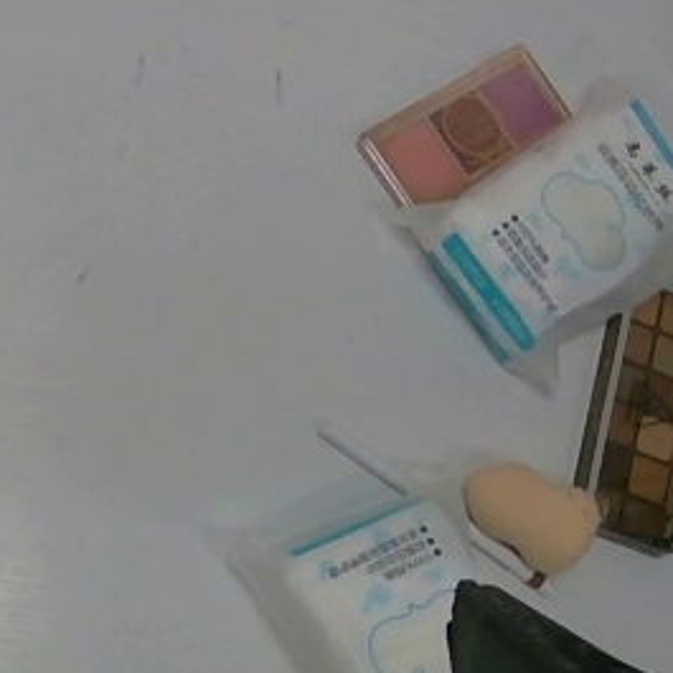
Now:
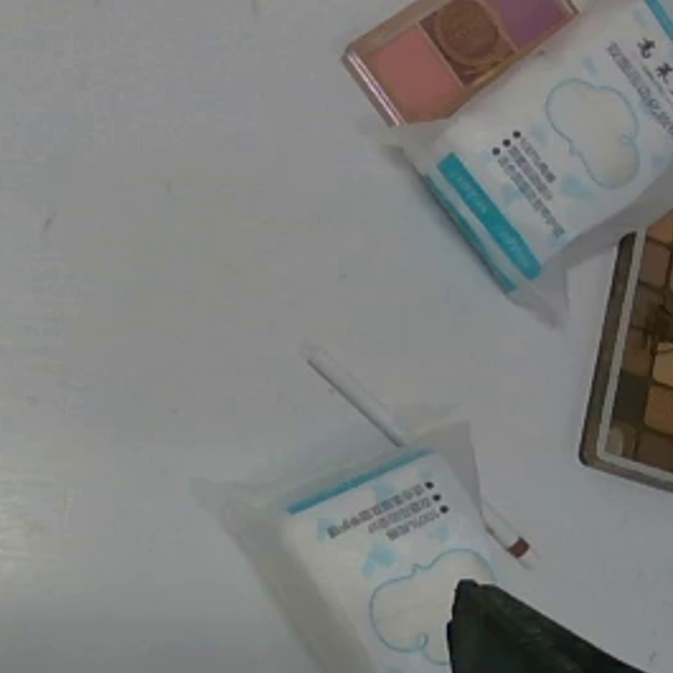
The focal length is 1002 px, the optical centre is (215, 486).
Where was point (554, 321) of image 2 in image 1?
[546, 391]
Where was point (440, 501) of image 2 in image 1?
[434, 545]
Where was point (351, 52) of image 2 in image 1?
[365, 139]
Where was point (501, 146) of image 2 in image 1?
[500, 228]
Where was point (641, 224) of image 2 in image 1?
[627, 307]
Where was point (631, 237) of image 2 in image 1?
[617, 318]
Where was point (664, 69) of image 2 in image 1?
[648, 168]
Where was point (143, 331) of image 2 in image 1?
[164, 380]
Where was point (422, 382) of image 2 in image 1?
[422, 441]
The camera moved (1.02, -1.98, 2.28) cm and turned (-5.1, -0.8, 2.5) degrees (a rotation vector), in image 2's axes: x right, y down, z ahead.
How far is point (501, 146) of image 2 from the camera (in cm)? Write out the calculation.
Same point in image 1: (500, 228)
Lens distortion: small
With the camera's turn undone = (500, 228) rotated by (5.1, 0.8, -2.5) degrees = (510, 116)
Disparity in y = 116 - 146 = -30 px
Pixels from centre = 116 - 486 = -370 px
Depth = (focal length * move down - pixels from centre * move ahead) / disparity = (1002 * (-1.98) - (-370) * 2.28) / (-30) = (-1983.96 - (-843.6)) / (-30) = -1140.36 / (-30) = 38.0 cm
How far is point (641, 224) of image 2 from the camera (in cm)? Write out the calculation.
Same point in image 1: (627, 307)
Lens distortion: small
With the camera's turn undone = (627, 307) rotated by (5.1, 0.8, -2.5) degrees = (642, 193)
Disparity in y = 193 - 224 = -31 px
Pixels from centre = 193 - 486 = -293 px
Depth = (focal length * move down - pixels from centre * move ahead) / disparity = (1002 * (-1.98) - (-293) * 2.28) / (-31) = (-1983.96 - (-668.04)) / (-31) = -1315.92 / (-31) = 42.4 cm
